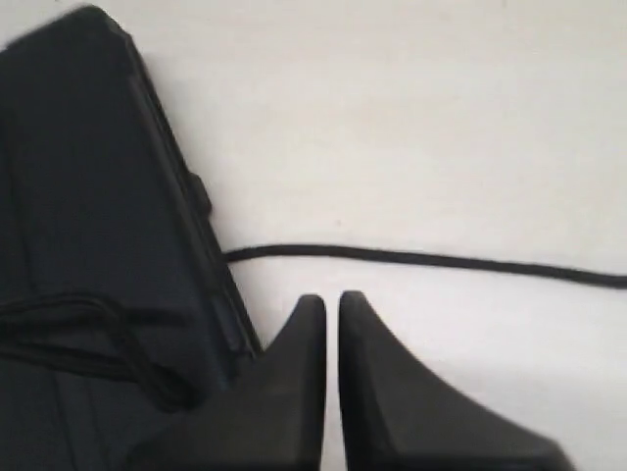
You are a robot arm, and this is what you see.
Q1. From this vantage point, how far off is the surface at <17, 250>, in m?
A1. 0.232 meters

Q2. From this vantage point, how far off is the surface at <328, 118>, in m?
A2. 0.289 meters

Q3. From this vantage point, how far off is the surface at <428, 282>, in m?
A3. 0.248 meters

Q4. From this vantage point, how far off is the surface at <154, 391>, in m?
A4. 0.181 meters

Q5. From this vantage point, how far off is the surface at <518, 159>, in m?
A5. 0.264 meters

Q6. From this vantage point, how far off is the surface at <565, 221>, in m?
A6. 0.249 meters

